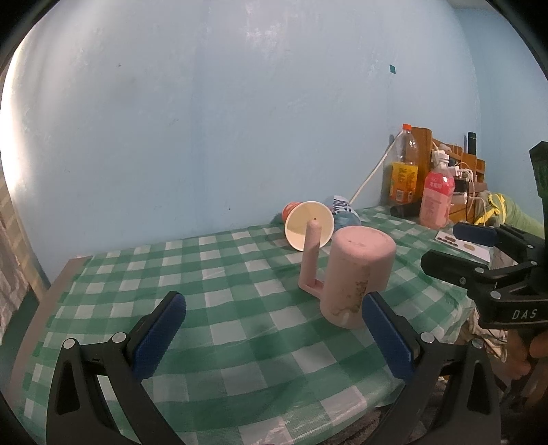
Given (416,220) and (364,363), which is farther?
(416,220)

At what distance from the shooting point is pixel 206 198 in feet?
1.352

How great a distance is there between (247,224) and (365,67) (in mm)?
552

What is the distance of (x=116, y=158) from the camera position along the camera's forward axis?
0.307 m

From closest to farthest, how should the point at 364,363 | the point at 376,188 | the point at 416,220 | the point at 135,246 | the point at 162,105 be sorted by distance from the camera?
the point at 364,363 → the point at 162,105 → the point at 135,246 → the point at 416,220 → the point at 376,188

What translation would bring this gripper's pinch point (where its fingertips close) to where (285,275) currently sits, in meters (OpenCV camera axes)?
(0.019, 0.031, 0.171)

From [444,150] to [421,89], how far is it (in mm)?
261

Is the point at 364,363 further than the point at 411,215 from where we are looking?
No

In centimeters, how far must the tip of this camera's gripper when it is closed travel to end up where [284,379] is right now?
10.0

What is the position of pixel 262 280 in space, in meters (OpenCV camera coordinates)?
(-0.014, 0.071, 0.291)

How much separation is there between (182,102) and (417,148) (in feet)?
2.029

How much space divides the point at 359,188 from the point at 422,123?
44.1cm

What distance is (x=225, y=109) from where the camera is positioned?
0.358 m

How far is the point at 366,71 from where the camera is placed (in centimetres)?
42.6

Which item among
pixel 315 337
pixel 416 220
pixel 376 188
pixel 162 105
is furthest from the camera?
pixel 376 188

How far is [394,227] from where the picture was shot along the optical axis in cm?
43.6

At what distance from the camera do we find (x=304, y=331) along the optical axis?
203mm

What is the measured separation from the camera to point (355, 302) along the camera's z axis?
0.616 ft

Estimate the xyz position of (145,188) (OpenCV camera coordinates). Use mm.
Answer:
(-250, -82, 354)

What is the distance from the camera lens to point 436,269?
0.110 m

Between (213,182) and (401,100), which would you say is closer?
(213,182)

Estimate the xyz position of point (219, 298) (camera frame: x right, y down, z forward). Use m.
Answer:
(-0.068, 0.088, 0.254)

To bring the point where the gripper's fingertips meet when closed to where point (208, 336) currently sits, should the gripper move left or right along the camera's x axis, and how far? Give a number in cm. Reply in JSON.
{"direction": "left", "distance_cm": 6.8}

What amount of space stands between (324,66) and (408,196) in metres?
0.434

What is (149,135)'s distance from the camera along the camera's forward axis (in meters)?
0.321

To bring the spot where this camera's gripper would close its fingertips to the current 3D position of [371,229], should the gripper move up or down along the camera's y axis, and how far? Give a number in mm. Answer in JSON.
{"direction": "up", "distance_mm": 36}

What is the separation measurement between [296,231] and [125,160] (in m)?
0.361
